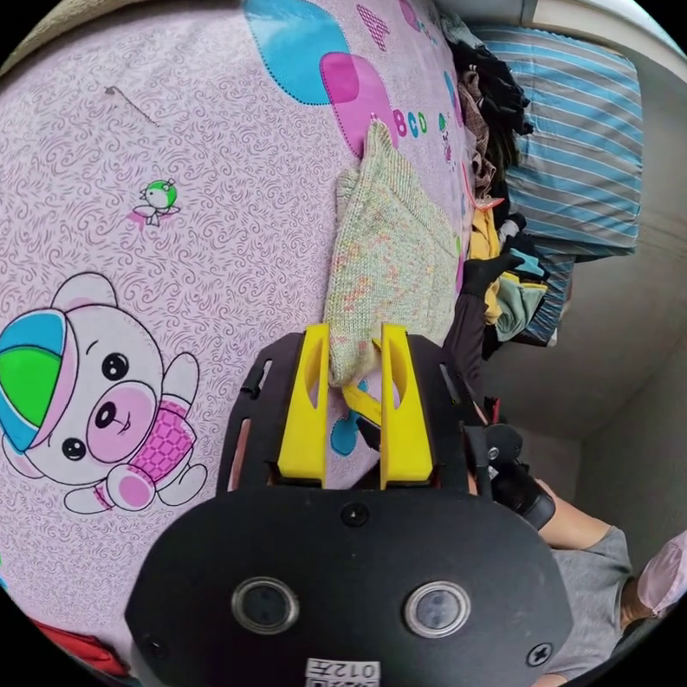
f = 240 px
The point at 512,257 has a depth from the camera of 28 in.
The point at 474,225 has a depth from the camera of 32 in.
The point at 201,255 has a depth from the camera of 4 in.
The point at 248,201 has a depth from the camera of 5 in.
The point at 191,478 has a depth from the camera of 5 in.
